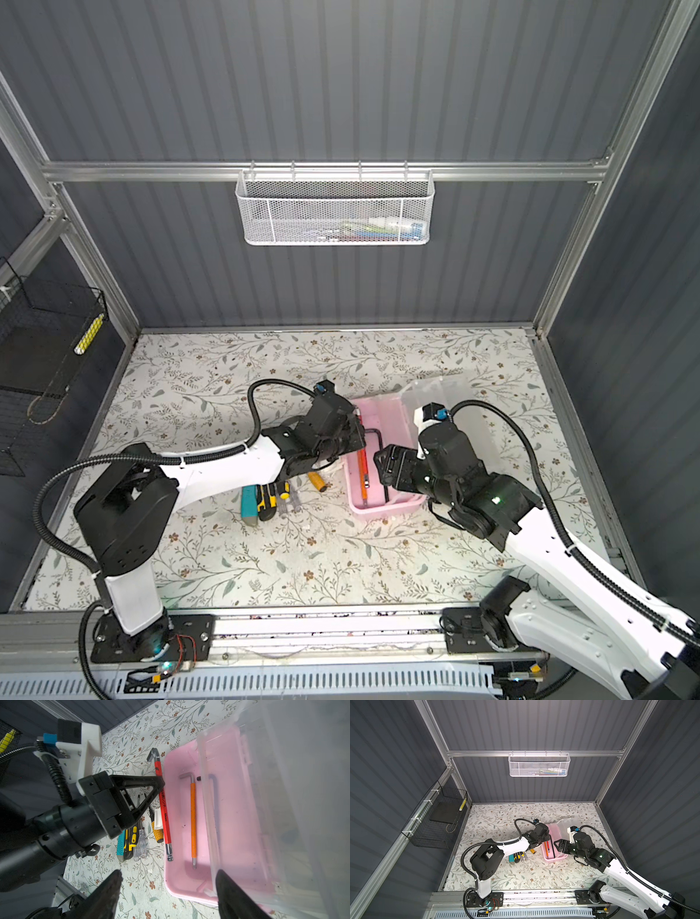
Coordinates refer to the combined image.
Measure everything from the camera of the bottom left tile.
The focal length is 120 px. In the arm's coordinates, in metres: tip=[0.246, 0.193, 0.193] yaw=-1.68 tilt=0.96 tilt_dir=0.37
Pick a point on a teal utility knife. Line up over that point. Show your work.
Teal utility knife: at (120, 846)
Where the gripper would land: (218, 862)
Gap right in the image ≈ -0.284 m
Gap up in the image ≈ 0.037 m
Image right, in the arm's axes = (cos(yaw), sin(yaw)) = (cos(-1.68), sin(-1.68)) = (-0.109, -0.994)
Image up, in the arm's axes = (-sin(yaw), cos(yaw)) = (0.994, -0.109)
Move = gap right × image right + gap up × image up = -0.284 × (-0.109, -0.994) + 0.037 × (0.994, -0.109) = (0.068, 0.278) m
New position = tip + move = (0.246, 0.193) + (0.068, 0.278) = (0.314, 0.471) m
Length of the move = √(0.068² + 0.278²) = 0.286 m
Lined up already (within 0.02 m)? 0.286 ≥ 0.02, so no
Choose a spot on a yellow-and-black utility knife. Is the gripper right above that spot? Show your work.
Yellow-and-black utility knife: at (132, 839)
Where the gripper would land: (218, 862)
Gap right in the image ≈ -0.206 m
Gap up in the image ≈ 0.050 m
Image right, in the arm's axes = (cos(yaw), sin(yaw)) = (cos(-1.68), sin(-1.68)) = (-0.109, -0.994)
Image up, in the arm's axes = (-sin(yaw), cos(yaw)) = (0.994, -0.109)
Move = gap right × image right + gap up × image up = -0.206 × (-0.109, -0.994) + 0.050 × (0.994, -0.109) = (0.072, 0.199) m
New position = tip + move = (0.246, 0.193) + (0.072, 0.199) = (0.318, 0.392) m
Length of the move = √(0.072² + 0.199²) = 0.212 m
Lined up (within 0.02 m)? 0.212 ≥ 0.02, so no
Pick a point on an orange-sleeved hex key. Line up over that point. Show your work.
Orange-sleeved hex key: at (193, 817)
Where the gripper would land: (218, 862)
Gap right in the image ≈ -0.040 m
Gap up in the image ≈ 0.088 m
Image right, in the arm's axes = (cos(yaw), sin(yaw)) = (cos(-1.68), sin(-1.68)) = (-0.109, -0.994)
Image up, in the arm's axes = (-sin(yaw), cos(yaw)) = (0.994, -0.109)
Move = gap right × image right + gap up × image up = -0.040 × (-0.109, -0.994) + 0.088 × (0.994, -0.109) = (0.092, 0.030) m
New position = tip + move = (0.246, 0.193) + (0.092, 0.030) = (0.338, 0.223) m
Length of the move = √(0.092² + 0.030²) = 0.097 m
Lined up already (within 0.02 m)? 0.097 ≥ 0.02, so no
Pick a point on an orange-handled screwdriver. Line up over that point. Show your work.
Orange-handled screwdriver: at (158, 833)
Where the gripper would land: (218, 862)
Gap right in the image ≈ -0.130 m
Gap up in the image ≈ 0.060 m
Image right, in the arm's axes = (cos(yaw), sin(yaw)) = (cos(-1.68), sin(-1.68)) = (-0.109, -0.994)
Image up, in the arm's axes = (-sin(yaw), cos(yaw)) = (0.994, -0.109)
Move = gap right × image right + gap up × image up = -0.130 × (-0.109, -0.994) + 0.060 × (0.994, -0.109) = (0.074, 0.123) m
New position = tip + move = (0.246, 0.193) + (0.074, 0.123) = (0.320, 0.316) m
Length of the move = √(0.074² + 0.123²) = 0.144 m
Lined up already (within 0.02 m)? 0.144 ≥ 0.02, so no
